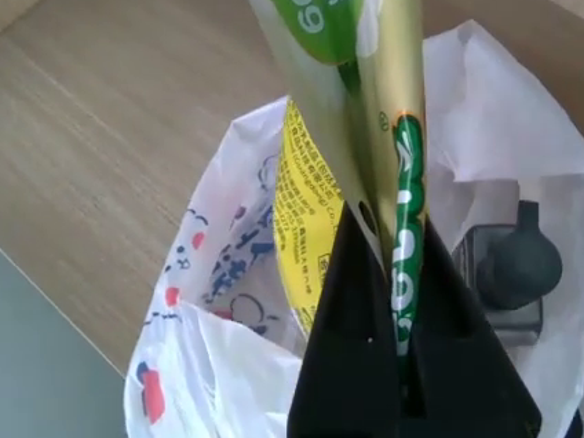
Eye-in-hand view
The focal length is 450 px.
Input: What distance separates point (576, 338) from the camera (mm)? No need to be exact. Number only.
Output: 208
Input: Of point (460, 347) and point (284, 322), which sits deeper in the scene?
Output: point (284, 322)
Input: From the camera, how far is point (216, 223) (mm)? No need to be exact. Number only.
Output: 289
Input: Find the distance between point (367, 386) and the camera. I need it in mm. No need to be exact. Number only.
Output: 68
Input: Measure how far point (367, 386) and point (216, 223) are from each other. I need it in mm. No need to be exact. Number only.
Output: 230
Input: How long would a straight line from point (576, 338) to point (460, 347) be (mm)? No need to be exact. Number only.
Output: 183
